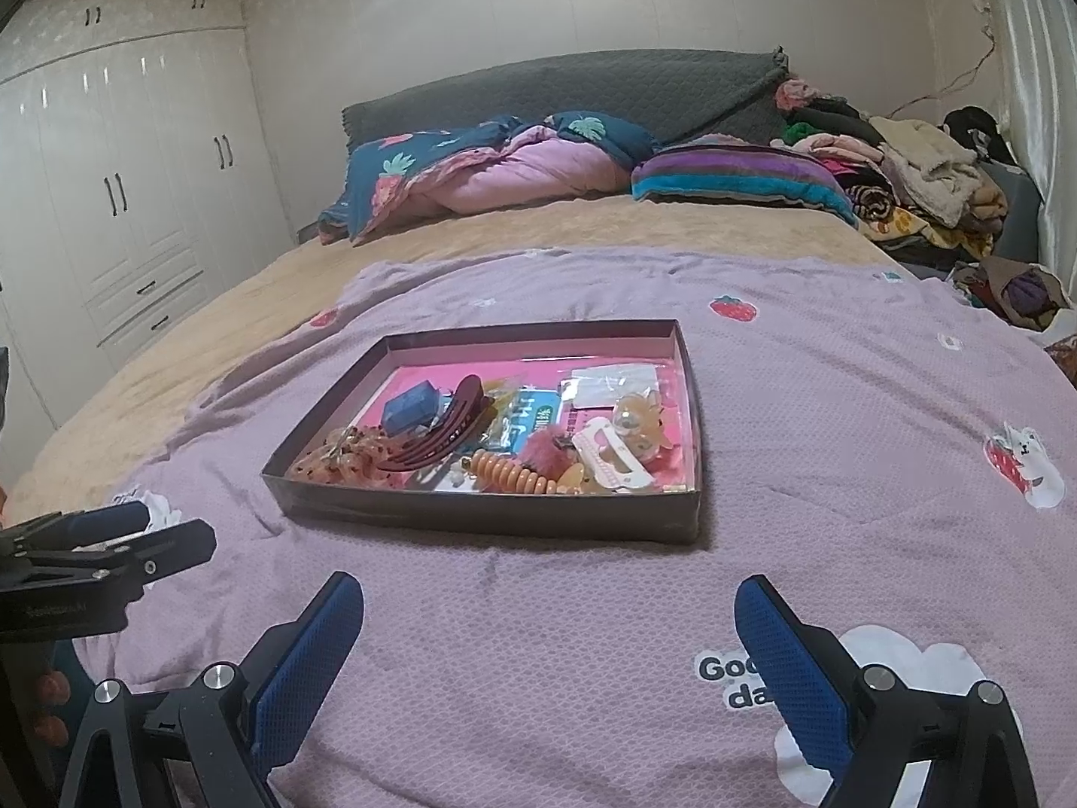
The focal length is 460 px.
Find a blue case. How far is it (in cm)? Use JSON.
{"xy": [410, 407], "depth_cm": 32.1}
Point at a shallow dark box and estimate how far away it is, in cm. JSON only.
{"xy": [478, 518], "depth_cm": 26.9}
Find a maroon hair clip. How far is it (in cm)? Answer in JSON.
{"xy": [444, 431], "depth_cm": 32.6}
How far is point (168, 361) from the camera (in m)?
0.777
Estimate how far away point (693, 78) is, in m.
1.456
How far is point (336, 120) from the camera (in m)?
1.932
